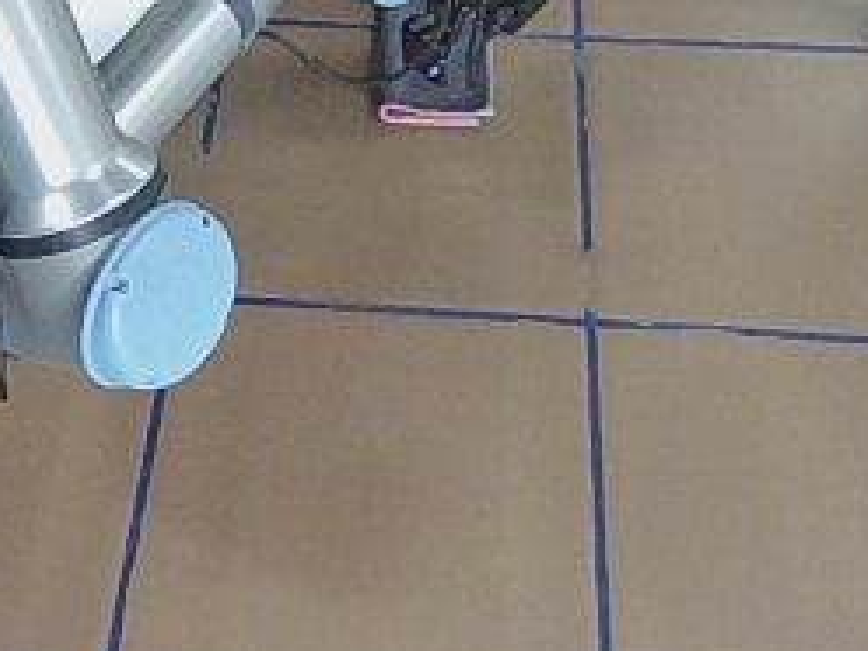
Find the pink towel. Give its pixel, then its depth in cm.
(397, 113), 139.0 cm
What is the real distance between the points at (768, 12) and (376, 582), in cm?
85.0
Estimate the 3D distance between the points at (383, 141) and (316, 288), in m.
0.208
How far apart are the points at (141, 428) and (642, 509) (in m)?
0.448
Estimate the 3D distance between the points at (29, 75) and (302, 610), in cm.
52.6
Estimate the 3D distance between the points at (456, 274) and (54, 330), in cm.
57.0
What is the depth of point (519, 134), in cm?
137.8
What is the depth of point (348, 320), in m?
1.231
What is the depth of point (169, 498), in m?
1.126
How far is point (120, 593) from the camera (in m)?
1.077
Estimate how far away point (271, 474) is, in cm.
113.9
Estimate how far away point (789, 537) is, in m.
1.107
